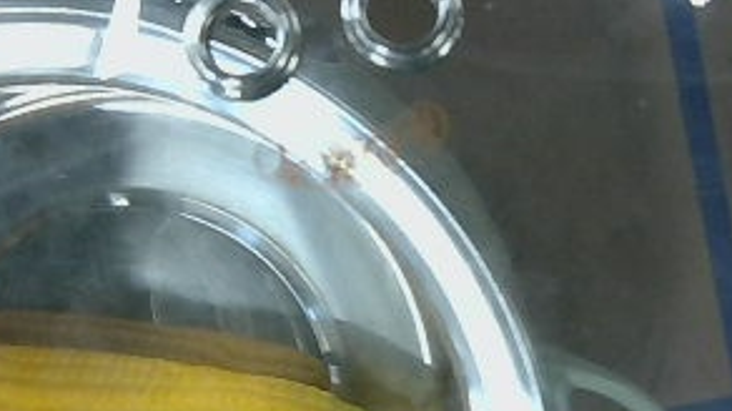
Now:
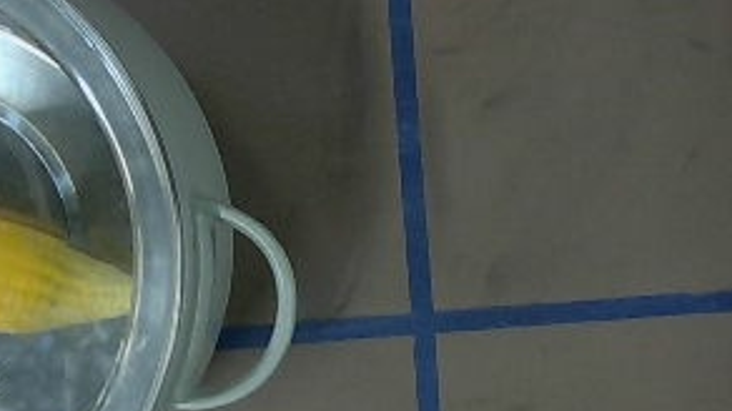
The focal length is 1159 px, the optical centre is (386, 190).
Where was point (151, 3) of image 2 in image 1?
hidden
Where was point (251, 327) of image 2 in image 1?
out of view
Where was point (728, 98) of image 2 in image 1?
out of view
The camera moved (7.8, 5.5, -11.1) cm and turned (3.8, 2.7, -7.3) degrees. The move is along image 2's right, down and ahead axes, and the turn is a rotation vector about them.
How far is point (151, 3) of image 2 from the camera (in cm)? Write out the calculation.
Same point in image 1: hidden, so can't triangulate
Depth by eye ≈ 50.0 cm
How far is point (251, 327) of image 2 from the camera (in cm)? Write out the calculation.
Same point in image 1: out of view, so can't triangulate
Depth by eye ≈ 50.0 cm
